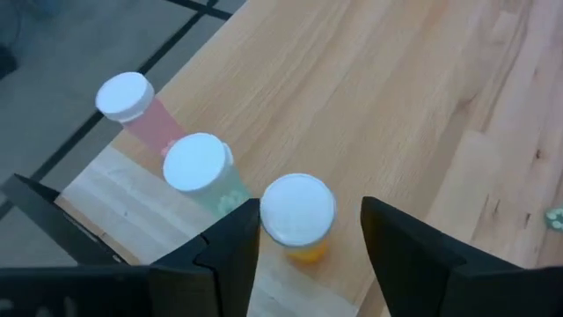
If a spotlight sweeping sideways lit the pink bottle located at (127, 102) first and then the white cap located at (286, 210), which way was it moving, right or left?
right

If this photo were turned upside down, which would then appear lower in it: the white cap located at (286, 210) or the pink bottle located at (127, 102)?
the pink bottle

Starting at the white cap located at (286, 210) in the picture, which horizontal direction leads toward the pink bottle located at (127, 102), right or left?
left

